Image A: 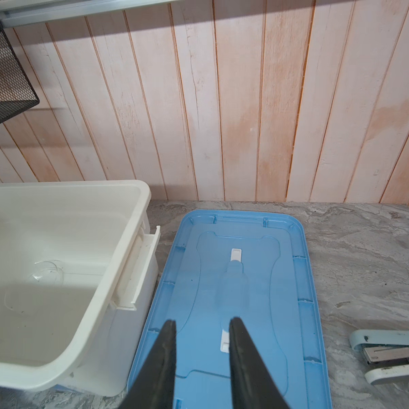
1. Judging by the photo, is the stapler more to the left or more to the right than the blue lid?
right
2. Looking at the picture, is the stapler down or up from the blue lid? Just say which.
down
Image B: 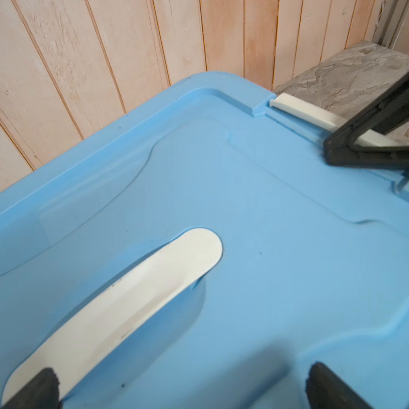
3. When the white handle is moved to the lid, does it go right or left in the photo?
right
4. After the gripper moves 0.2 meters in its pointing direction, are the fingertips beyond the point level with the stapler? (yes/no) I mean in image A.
yes
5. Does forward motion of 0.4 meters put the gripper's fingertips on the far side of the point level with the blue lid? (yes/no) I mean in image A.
yes
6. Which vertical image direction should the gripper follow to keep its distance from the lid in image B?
down
